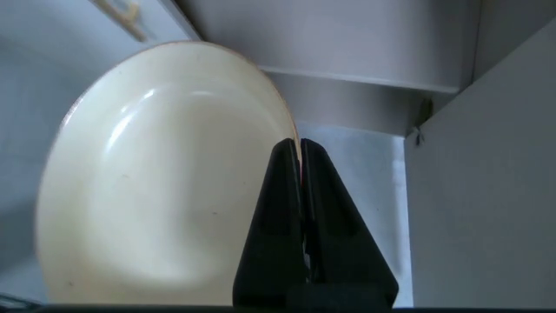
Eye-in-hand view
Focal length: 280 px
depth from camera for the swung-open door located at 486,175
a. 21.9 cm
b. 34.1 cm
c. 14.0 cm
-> b
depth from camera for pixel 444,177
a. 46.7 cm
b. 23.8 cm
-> a
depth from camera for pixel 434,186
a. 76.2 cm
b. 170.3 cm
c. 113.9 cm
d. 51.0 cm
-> d
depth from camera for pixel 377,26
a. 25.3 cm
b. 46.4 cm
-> b
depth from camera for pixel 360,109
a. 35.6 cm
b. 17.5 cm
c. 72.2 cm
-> c
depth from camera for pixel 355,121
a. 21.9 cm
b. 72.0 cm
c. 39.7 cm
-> b
